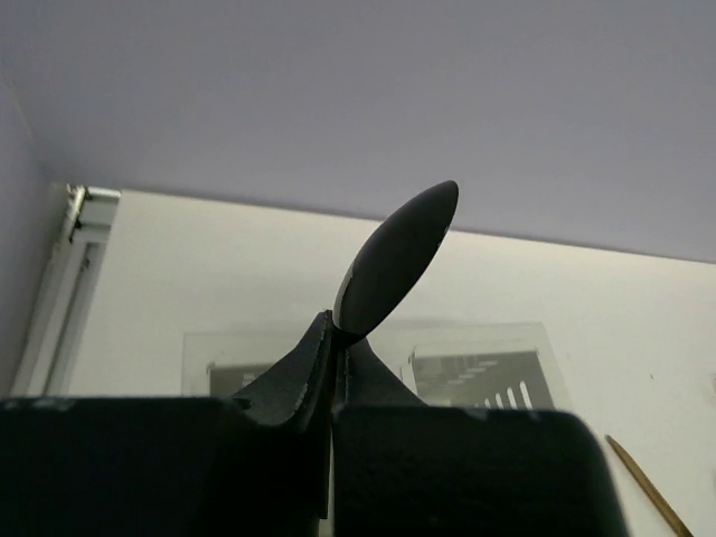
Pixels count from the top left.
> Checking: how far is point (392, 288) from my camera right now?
0.108 m
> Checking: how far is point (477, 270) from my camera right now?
0.423 m
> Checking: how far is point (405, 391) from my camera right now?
0.082 m
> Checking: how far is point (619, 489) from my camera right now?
0.348 m
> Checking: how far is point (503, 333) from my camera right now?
0.233 m
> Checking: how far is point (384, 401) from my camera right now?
0.076 m
